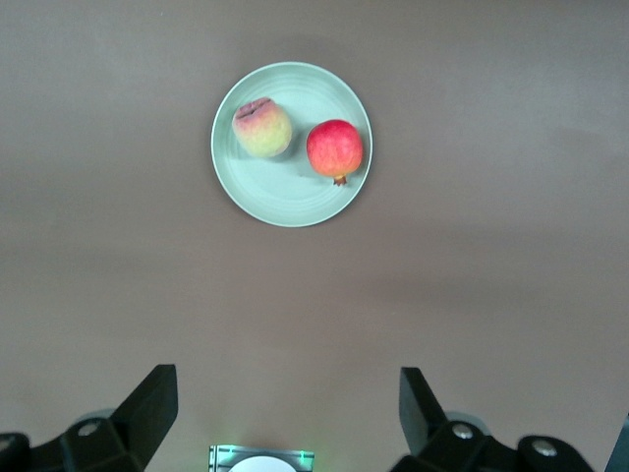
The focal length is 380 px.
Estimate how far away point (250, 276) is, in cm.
60.9
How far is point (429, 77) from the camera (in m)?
0.535
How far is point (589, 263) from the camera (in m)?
0.617
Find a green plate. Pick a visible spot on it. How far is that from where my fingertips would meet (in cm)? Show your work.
Where the fingertips would meet: at (291, 376), depth ≈ 16.4 cm
Green plate: at (278, 189), depth ≈ 56.8 cm
Ahead = object depth - fingertip depth = 56.8 - 16.4 = 40.4 cm
Right of the fingertips ≈ -4.6 cm
Down from the fingertips ≈ -13.2 cm
Distance = sqrt(ahead^2 + right^2 + down^2) = sqrt(40.4^2 + (-4.6)^2 + (-13.2)^2) = 42.7 cm
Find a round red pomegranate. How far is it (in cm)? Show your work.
Pixel: (332, 143)
Opposite edges: (311, 130), (358, 168)
Span in pixels = sqrt((358 - 311)^2 + (168 - 130)^2) = 60 px
Real span ≈ 7.9 cm
Depth = focal length * real span / span in pixels = 380 * 7.9 / 60 = 50.0 cm
